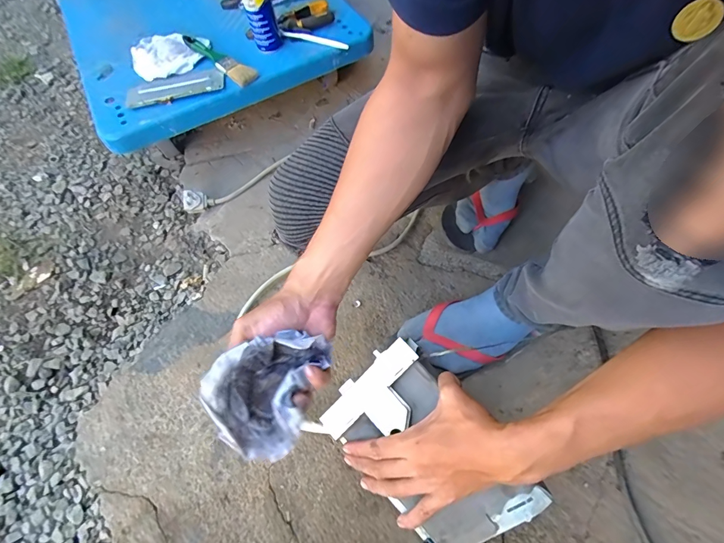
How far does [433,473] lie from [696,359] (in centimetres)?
26.0

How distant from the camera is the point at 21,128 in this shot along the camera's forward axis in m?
0.894

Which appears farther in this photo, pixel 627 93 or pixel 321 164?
pixel 321 164

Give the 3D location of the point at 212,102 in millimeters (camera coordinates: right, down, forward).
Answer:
(-278, -315, 674)

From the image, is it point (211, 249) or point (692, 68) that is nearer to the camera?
point (692, 68)

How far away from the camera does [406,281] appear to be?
0.669 metres

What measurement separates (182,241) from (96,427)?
0.354m

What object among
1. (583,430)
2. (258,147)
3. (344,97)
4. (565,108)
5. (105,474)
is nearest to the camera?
(583,430)

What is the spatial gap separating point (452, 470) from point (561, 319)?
0.638 ft

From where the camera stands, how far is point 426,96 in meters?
0.342

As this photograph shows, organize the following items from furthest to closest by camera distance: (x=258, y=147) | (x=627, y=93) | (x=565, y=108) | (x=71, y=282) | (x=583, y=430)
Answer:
(x=258, y=147) → (x=71, y=282) → (x=565, y=108) → (x=583, y=430) → (x=627, y=93)

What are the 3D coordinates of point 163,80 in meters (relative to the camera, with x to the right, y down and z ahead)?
(-0.378, -0.363, 0.689)

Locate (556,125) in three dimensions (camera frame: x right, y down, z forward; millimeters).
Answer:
(217, -162, 402)

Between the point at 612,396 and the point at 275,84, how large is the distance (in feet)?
2.376

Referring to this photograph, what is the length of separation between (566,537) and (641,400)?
30.0 cm

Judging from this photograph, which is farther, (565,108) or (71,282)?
(71,282)

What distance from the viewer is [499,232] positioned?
0.688 meters

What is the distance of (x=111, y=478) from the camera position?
0.509m

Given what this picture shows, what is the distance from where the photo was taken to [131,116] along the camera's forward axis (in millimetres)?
656

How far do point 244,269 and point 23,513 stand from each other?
1.503 feet

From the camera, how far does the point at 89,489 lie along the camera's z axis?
1.668ft

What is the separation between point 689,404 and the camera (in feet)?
0.977

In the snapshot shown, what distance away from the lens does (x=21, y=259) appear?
2.321 ft
